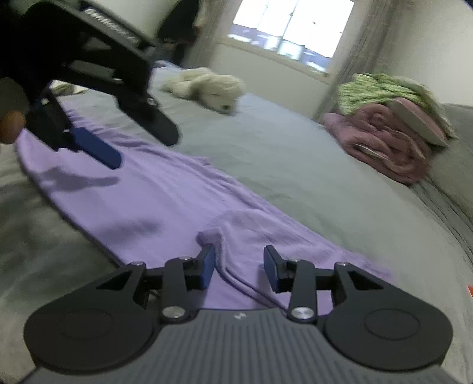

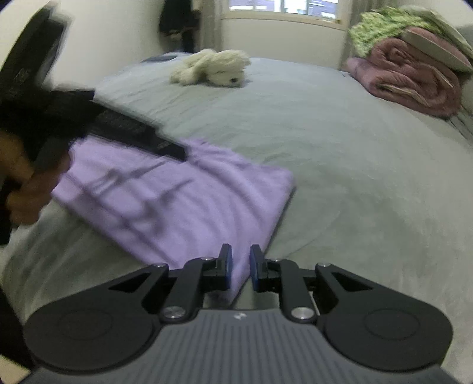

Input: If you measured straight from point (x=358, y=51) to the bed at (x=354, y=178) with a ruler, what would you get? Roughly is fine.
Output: 95 cm or so.
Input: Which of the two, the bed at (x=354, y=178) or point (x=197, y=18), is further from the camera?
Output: Point (x=197, y=18), by depth.
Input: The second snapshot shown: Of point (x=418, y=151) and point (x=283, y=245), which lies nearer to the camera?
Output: Point (x=283, y=245).
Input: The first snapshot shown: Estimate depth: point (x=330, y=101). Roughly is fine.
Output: Point (x=330, y=101) sits about 206 cm away.
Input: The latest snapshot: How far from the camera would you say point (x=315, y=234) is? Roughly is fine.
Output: Roughly 18 cm from the viewpoint.
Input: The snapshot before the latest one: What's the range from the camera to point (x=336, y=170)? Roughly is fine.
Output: The depth is 53 cm.
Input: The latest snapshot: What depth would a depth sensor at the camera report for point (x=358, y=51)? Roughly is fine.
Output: Close to 77 cm.
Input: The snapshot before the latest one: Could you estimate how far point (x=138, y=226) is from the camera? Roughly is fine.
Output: 15 cm.
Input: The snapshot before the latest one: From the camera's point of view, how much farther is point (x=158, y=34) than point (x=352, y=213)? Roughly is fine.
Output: 152 cm more distance.
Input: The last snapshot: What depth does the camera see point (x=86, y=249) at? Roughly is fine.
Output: Roughly 15 cm from the viewpoint.
